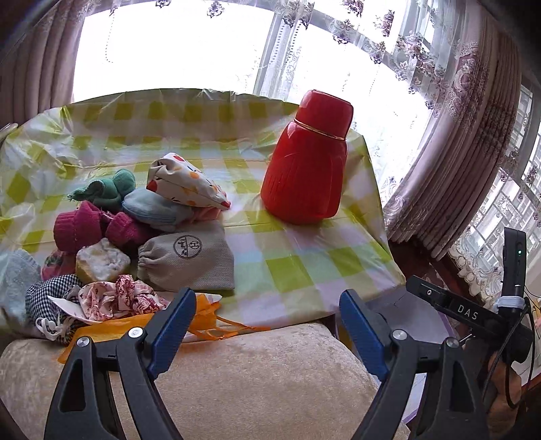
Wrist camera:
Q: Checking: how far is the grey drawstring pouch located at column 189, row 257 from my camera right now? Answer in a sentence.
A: The camera depth at the grey drawstring pouch located at column 189, row 257 is 22.6 cm.
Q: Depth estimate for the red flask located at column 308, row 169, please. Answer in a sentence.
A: From the viewpoint of this photo, the red flask located at column 308, row 169 is 30.8 cm away.
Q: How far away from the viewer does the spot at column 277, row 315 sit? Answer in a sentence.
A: The z-distance from the camera to the spot at column 277, row 315 is 24.2 cm.
